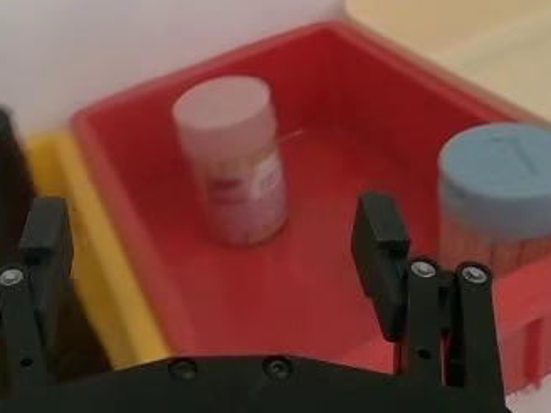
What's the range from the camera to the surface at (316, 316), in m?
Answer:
Depth: 0.345 metres.
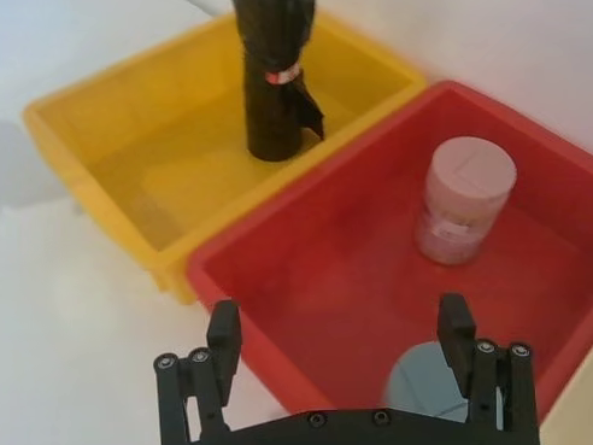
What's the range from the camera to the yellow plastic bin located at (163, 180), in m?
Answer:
Depth: 0.381 metres.
